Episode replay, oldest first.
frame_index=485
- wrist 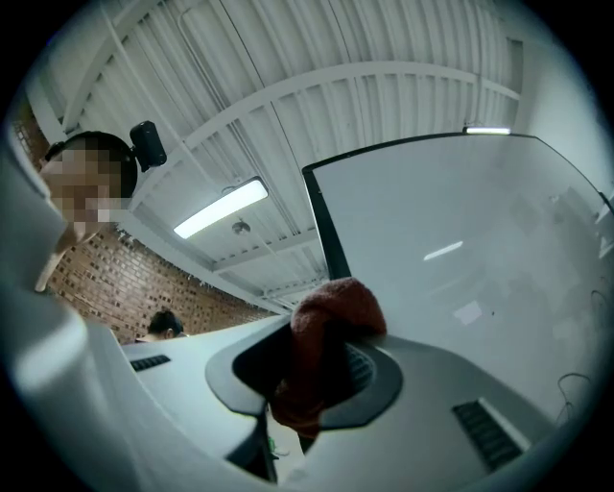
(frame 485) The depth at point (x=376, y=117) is 1.0 meters.
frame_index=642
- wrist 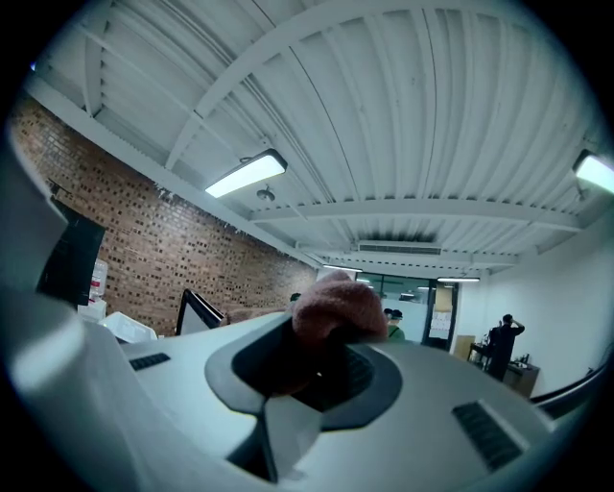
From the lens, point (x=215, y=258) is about 2.2 meters away.
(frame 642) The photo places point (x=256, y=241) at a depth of 2.9 meters.
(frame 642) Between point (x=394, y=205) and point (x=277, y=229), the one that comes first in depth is point (x=394, y=205).
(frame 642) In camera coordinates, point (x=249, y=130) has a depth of 1.0 meters.
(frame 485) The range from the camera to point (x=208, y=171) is 1.2 meters.
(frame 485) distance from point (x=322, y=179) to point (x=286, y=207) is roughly 1.5 meters
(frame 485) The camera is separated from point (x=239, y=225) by 1.4 meters.
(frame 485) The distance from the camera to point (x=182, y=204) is 1.4 meters.
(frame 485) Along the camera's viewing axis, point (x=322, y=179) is 0.3 meters out.
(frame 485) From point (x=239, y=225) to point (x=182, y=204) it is 0.9 meters.
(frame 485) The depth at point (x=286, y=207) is 1.8 meters.
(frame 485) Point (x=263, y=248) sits 2.2 meters from the camera.
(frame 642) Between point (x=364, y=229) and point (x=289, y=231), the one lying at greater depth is point (x=289, y=231).
